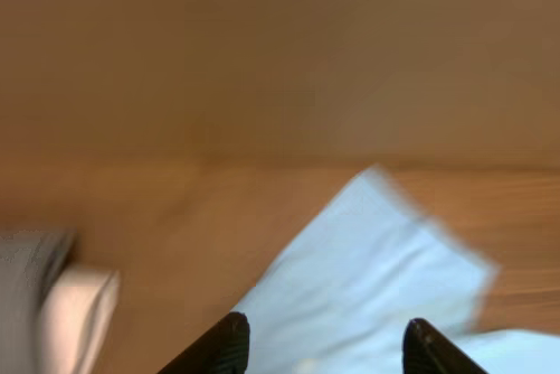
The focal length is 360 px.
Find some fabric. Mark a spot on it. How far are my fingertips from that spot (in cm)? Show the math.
Where the fingertips would meet: at (325, 331), depth ≈ 9.5 cm
Fabric: at (77, 309), depth ≈ 32.8 cm
Forward = object depth - fingertip depth = 32.8 - 9.5 = 23.3 cm
Right of the fingertips ≈ -22.8 cm
Down from the fingertips ≈ 6.4 cm
Total distance = √(forward² + right² + down²) = √(23.3² + (-22.8)² + 6.4²) = 33.2 cm
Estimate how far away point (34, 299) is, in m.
0.301
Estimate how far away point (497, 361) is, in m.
0.387
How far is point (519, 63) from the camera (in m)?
0.292
